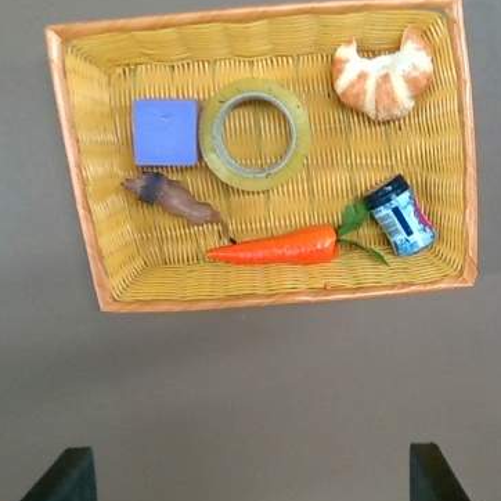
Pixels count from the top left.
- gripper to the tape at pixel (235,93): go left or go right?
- left
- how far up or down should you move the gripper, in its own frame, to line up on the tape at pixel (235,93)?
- 0.181 m up
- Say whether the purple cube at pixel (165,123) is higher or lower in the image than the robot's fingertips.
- higher
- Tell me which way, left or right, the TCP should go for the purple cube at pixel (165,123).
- left
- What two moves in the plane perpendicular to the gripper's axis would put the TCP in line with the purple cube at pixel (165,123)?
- 0.105 m left; 0.147 m up
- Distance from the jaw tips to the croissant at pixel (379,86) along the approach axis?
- 0.381 m
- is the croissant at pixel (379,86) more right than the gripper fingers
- yes
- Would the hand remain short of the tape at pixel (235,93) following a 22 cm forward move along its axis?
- yes
